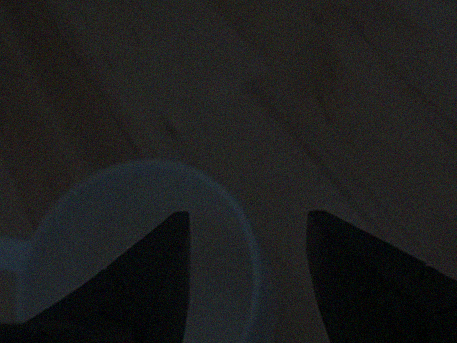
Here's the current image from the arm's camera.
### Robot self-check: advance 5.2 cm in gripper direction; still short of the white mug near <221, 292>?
yes

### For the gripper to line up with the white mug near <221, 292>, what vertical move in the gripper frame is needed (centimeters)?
9.3 cm down

